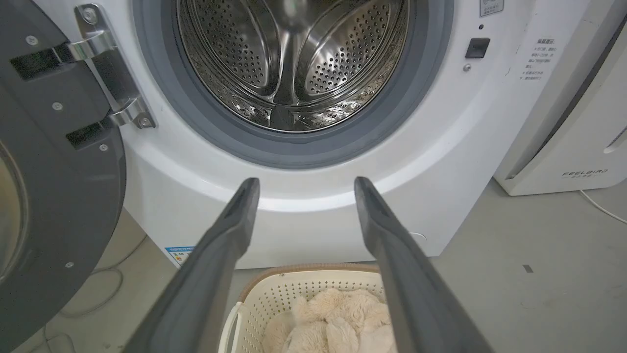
depth of point (531,63)
(A) 1.485 metres (B) 0.264 metres (C) 0.835 metres (D) 0.470 metres
Answer: B
depth of point (52,145)
(A) 0.057 metres (B) 0.226 metres (C) 0.450 metres (D) 0.113 metres
Answer: B
depth of point (481,50)
(A) 0.391 metres (B) 0.563 metres (C) 0.272 metres
Answer: C
depth of point (274,157)
(A) 0.185 metres (B) 0.368 metres (C) 0.093 metres (D) 0.047 metres
Answer: B
